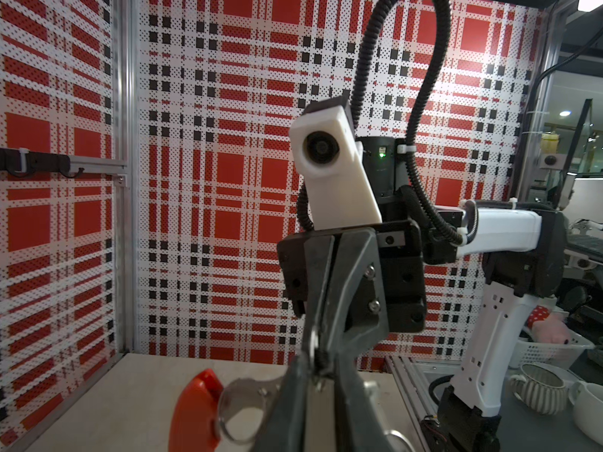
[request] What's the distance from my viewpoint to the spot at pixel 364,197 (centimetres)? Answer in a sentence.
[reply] The estimated depth of the spot at pixel 364,197 from the camera is 17.3 centimetres.
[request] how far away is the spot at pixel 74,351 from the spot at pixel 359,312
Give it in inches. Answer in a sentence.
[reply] The 3D distance between the spot at pixel 359,312 and the spot at pixel 74,351 comes to 28.9 inches.
